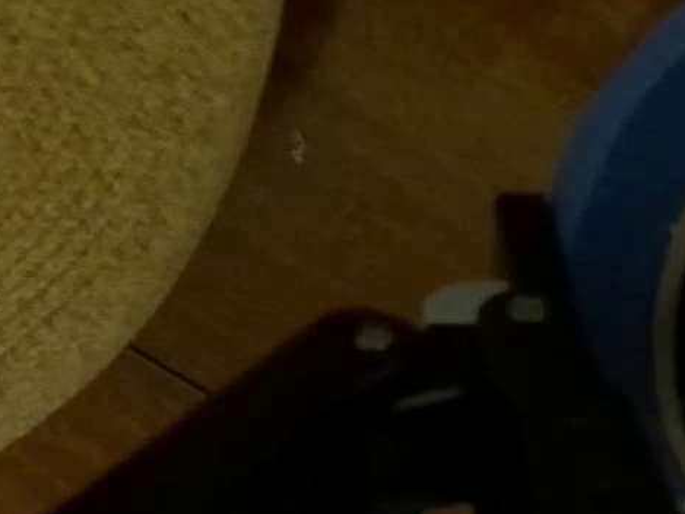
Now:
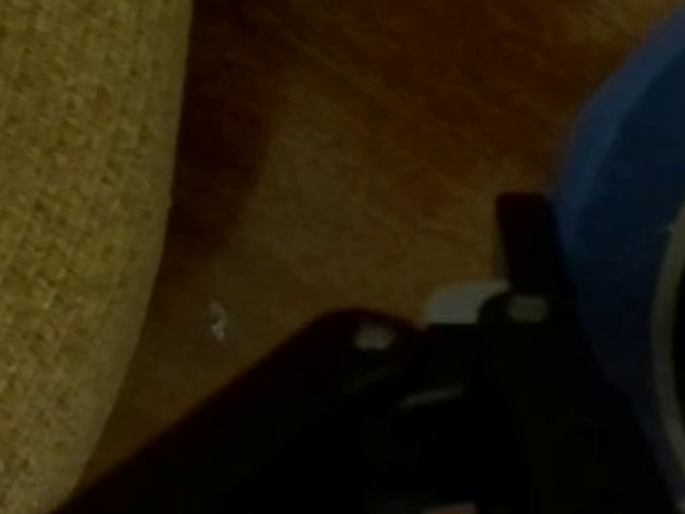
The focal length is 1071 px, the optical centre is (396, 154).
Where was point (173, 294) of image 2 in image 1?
[260, 123]
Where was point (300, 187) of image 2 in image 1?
[375, 35]
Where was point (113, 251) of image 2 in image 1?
[240, 58]
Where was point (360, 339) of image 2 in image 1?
on the gripper
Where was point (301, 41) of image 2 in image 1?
out of view
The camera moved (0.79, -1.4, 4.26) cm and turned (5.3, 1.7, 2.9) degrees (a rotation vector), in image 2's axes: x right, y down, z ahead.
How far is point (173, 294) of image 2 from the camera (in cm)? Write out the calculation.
In image 1: (260, 123)
Lens distortion: small
Corrected for the turn = (260, 123) rotated by (-5.3, -1.7, -2.9) degrees = (228, 230)
Parallax in y = 230 - 294 = -64 px
Pixels from centre = 230 - 154 = 76 px
Depth = (focal length × move down - pixels from centre × move ahead) / parallax = (1071 × (-1.4) - 76 × 4.26) / (-64) = (-1499.4 - 323.76) / (-64) = -1823.16 / (-64) = 28.5 cm
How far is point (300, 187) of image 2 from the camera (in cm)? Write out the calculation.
In image 1: (375, 35)
Lens distortion: small
Corrected for the turn = (375, 35) rotated by (-5.3, -1.7, -2.9) degrees = (340, 136)
Parallax in y = 136 - 187 = -51 px
Pixels from centre = 136 - 154 = -18 px
Depth = (focal length × move down - pixels from centre × move ahead) / parallax = (1071 × (-1.4) - (-18) × 4.26) / (-51) = (-1499.4 - (-76.68)) / (-51) = -1422.72 / (-51) = 27.9 cm
